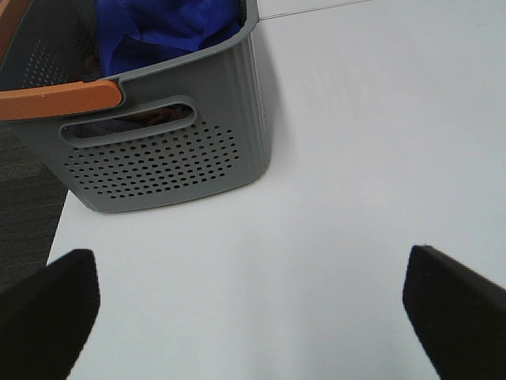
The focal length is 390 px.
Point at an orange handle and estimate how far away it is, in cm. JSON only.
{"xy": [63, 98], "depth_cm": 30.8}
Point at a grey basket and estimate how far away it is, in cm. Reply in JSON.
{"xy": [157, 165], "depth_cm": 39.8}
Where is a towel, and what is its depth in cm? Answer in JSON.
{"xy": [157, 31], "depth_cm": 57.7}
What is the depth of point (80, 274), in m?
0.107
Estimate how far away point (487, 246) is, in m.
0.373
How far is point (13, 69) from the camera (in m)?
0.408
